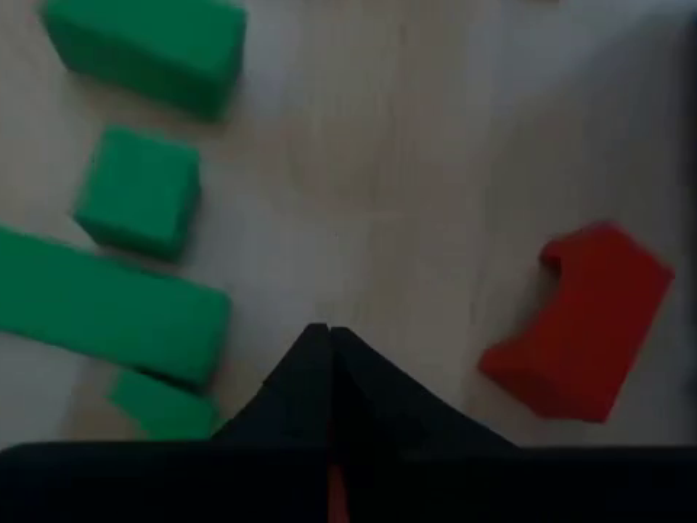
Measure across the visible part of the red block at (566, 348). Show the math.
Physical size ≈ 6.7 cm
Opposite edges: (531, 409), (630, 238)
Apparent size = sqrt((630 - 531)^2 + (409 - 238)^2) = 198 px
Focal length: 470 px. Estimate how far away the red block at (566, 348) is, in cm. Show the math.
Distance from the camera = focal length * physical size / apparent size = 470 * 6.7 / 198 = 15.9 cm
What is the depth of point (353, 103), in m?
0.19
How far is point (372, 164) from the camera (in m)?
0.18
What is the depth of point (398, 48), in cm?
19.5
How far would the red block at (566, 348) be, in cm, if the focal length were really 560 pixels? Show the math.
Distance from the camera = focal length * physical size / apparent size = 560 * 6.7 / 198 = 18.9 cm
